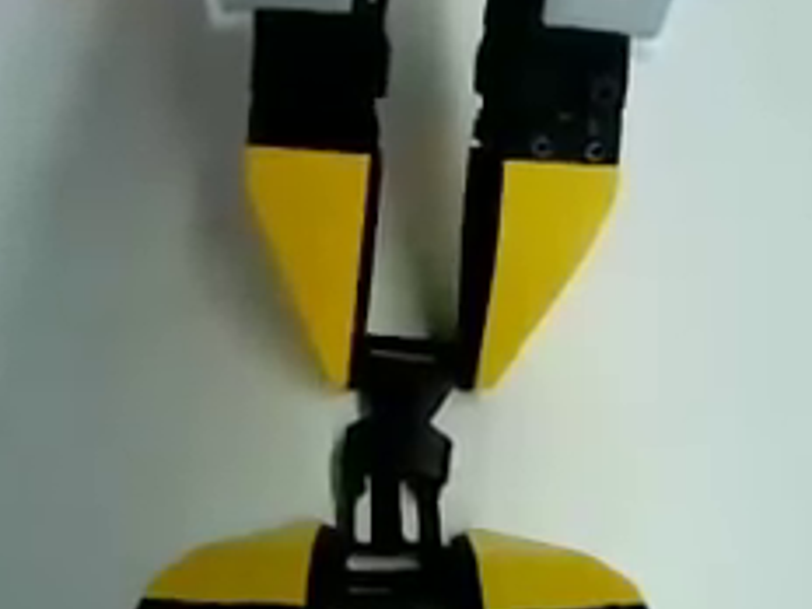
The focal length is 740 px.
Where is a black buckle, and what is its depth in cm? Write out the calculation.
Location: (393, 456)
Endpoints: (333, 478), (445, 481)
Apparent size = sqrt((445 - 333)^2 + (481 - 478)^2) = 112 px
Real size: about 2.1 cm
Distance = focal length * real size / apparent size = 740 * 2.1 / 112 = 13.9 cm
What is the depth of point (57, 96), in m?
0.193
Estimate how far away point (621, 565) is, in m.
0.124
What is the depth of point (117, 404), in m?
0.141
